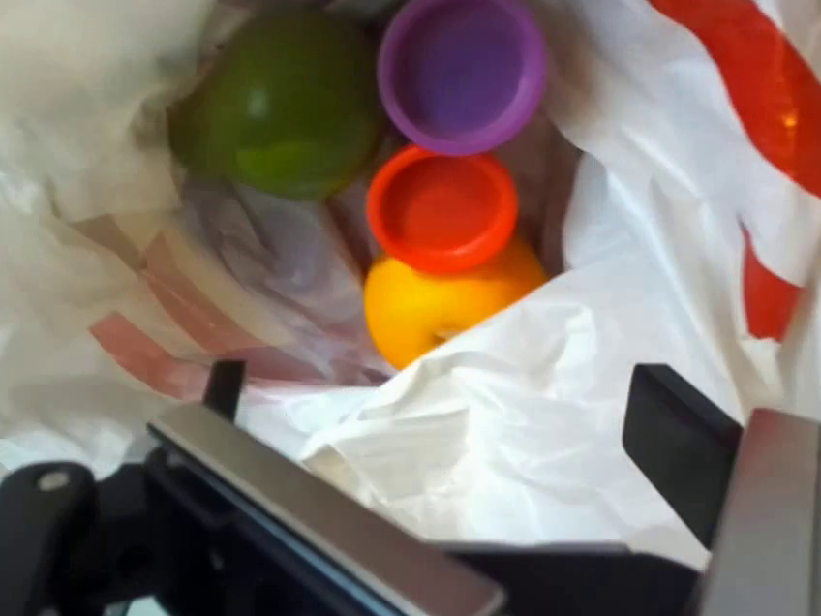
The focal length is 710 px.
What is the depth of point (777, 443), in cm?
11.1
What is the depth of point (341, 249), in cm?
30.9
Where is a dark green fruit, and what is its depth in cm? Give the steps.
Pixel: (278, 108)
Opposite edges: (259, 191), (305, 7)
Size in pixels = sqrt((305 - 259)^2 + (191 - 7)^2) = 190 px
Physical size: about 6.3 cm
Depth = focal length * physical size / size in pixels = 710 * 6.3 / 190 = 23.5 cm
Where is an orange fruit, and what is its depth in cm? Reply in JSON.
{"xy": [447, 307], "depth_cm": 26.7}
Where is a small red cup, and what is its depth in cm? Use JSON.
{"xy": [442, 210], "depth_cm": 25.2}
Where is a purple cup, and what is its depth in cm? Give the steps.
Pixel: (461, 72)
Opposite edges: (377, 70), (546, 70)
Size in pixels = 546 - 377 = 169 px
Physical size: about 5.0 cm
Depth = focal length * physical size / size in pixels = 710 * 5.0 / 169 = 21.0 cm
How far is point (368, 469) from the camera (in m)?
0.24
